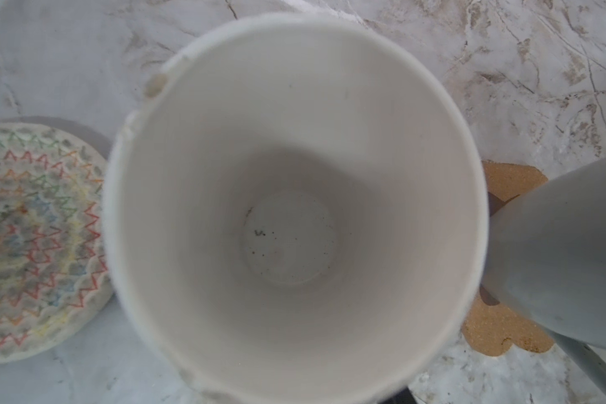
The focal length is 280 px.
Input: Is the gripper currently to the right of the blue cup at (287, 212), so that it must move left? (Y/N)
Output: Y
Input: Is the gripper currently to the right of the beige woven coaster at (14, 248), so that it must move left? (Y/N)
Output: Y
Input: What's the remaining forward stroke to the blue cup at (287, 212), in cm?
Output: 8.5 centimeters
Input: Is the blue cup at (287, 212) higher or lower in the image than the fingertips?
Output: higher
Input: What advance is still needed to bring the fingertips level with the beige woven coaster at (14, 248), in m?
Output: 0.054 meters
